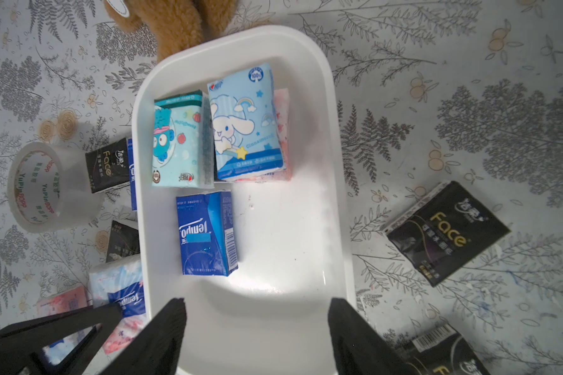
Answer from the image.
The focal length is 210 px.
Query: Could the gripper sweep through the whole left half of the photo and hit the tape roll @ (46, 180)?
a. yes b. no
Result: a. yes
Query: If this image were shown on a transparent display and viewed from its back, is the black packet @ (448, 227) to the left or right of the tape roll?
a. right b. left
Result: b. left
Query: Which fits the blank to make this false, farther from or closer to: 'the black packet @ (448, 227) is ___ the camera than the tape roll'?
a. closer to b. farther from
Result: b. farther from
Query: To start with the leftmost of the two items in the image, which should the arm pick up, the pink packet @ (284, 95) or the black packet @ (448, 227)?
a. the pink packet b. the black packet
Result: a. the pink packet
